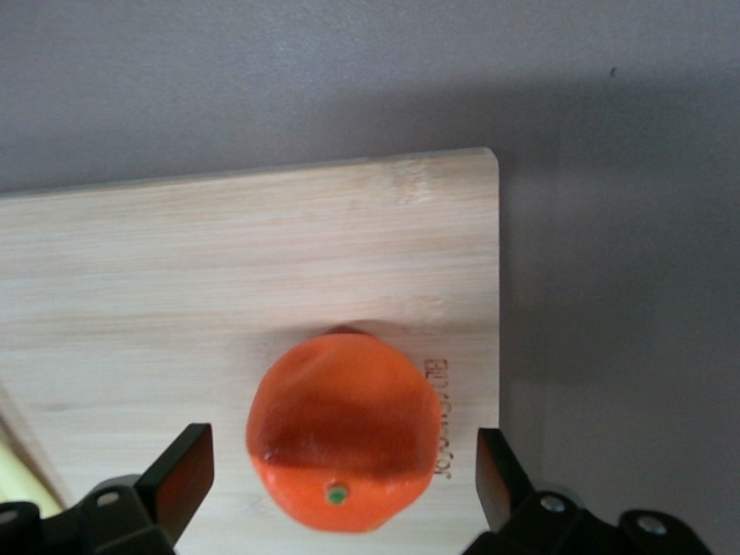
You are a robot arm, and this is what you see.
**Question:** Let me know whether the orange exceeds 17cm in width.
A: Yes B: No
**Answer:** B

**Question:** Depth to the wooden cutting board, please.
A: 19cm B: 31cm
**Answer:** A

